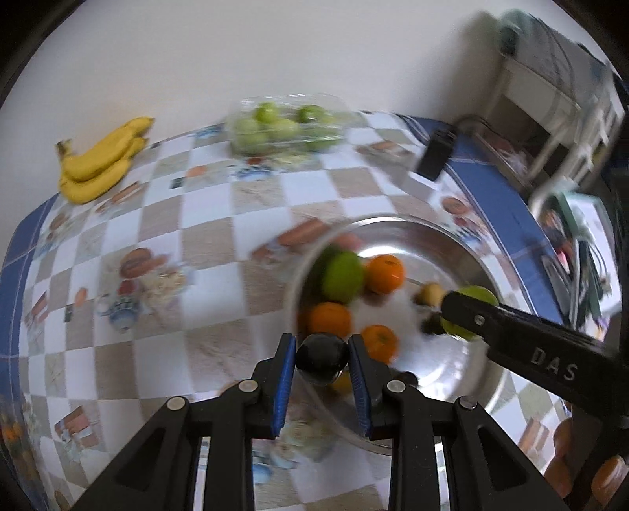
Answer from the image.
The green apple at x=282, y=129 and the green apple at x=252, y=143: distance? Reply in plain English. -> That's roughly 1.8 inches.
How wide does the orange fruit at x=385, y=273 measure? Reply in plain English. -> That'd be about 1.5 inches.
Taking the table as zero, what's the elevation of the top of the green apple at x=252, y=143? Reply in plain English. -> It reaches 1.4 inches.
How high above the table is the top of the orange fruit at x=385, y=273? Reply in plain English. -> It reaches 1.2 inches.
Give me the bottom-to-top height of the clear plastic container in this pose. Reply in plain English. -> It stands 2.0 inches high.
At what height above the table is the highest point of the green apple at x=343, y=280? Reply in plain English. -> Its top is 1.1 inches up.
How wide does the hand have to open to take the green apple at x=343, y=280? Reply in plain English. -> About 1.4 inches.
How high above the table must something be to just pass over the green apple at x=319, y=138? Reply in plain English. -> Its top is 1.7 inches up.
